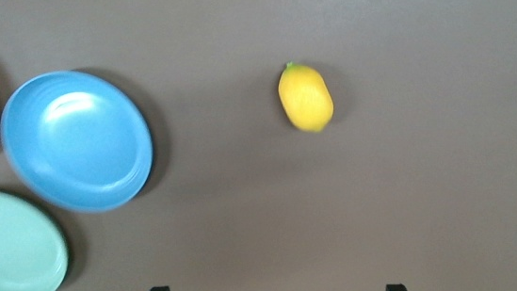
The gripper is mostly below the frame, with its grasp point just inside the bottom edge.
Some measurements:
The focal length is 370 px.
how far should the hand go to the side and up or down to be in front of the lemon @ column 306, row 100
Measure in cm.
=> In the plane at right angles to the fingers, the tool must move to align with the lemon @ column 306, row 100 by 1.7 centimeters right and 9.7 centimeters up.
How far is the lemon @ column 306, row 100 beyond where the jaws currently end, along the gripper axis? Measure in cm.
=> Depth-wise, along the approach, the lemon @ column 306, row 100 lies in front of the fingers by 29.8 centimeters.
